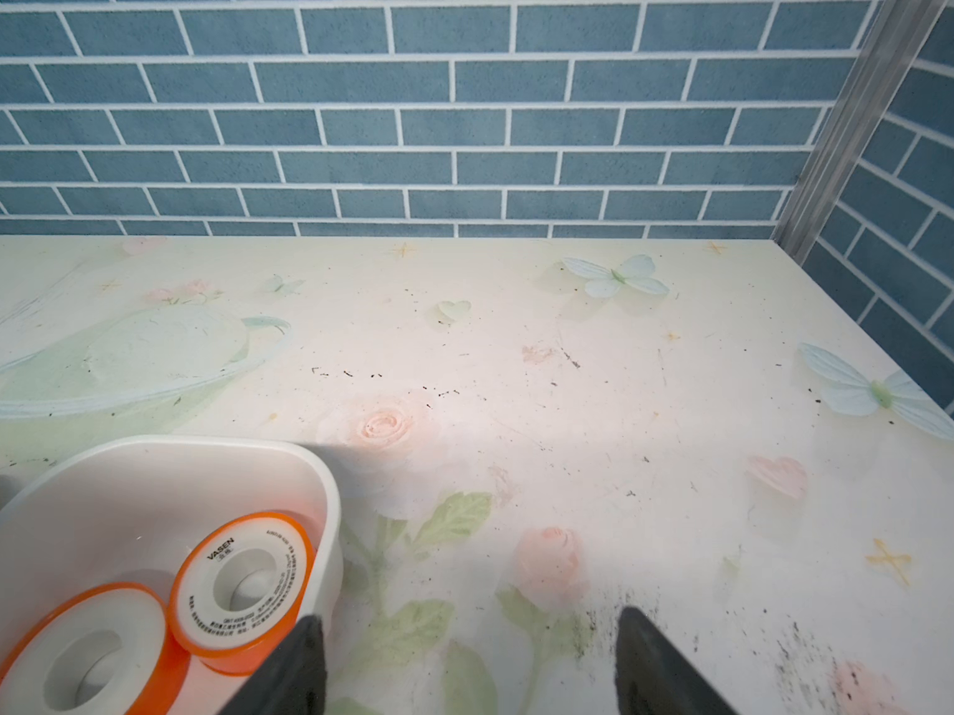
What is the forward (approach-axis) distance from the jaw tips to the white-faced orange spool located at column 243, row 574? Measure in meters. 0.101m
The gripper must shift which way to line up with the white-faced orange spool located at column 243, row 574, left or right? Left
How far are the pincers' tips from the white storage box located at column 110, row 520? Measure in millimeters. 258mm
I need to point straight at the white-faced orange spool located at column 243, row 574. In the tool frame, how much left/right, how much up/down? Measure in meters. Left 0.120m, down 0.101m
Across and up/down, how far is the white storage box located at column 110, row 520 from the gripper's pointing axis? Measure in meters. Left 0.208m, down 0.089m
